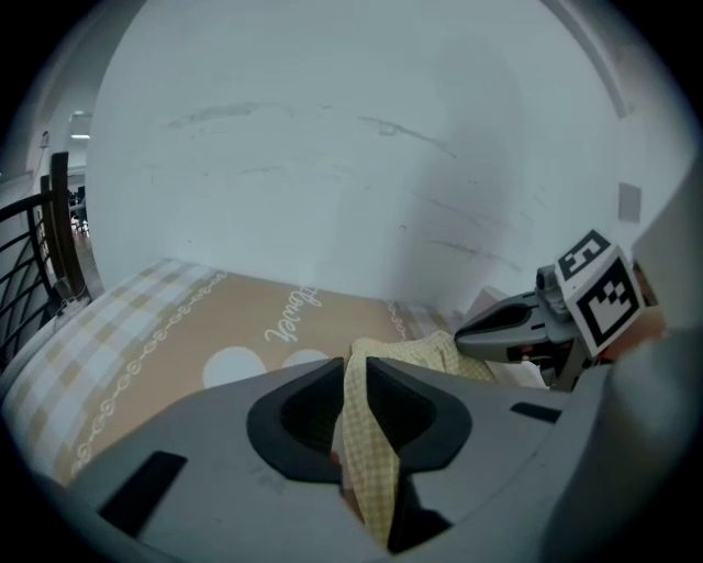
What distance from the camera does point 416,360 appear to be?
0.619 ft

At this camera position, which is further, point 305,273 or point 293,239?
point 305,273

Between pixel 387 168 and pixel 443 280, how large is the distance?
226 mm

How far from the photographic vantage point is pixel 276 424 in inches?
1.52

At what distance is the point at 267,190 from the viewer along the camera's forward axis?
8.55 inches

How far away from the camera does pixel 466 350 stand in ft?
0.51

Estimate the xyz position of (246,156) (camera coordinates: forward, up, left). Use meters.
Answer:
(0.191, 0.187, 0.163)

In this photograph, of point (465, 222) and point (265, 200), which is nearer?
point (265, 200)

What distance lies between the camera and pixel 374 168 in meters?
0.21

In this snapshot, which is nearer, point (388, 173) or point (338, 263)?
point (388, 173)

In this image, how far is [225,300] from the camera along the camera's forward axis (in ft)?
0.66

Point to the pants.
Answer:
(370, 445)

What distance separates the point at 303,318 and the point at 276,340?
51mm

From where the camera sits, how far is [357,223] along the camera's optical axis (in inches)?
9.79

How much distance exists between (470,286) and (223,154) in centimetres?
52.0

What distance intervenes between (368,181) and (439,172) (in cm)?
11.8

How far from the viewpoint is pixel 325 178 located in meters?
0.22

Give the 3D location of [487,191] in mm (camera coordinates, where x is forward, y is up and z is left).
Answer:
(231, 159, -240)
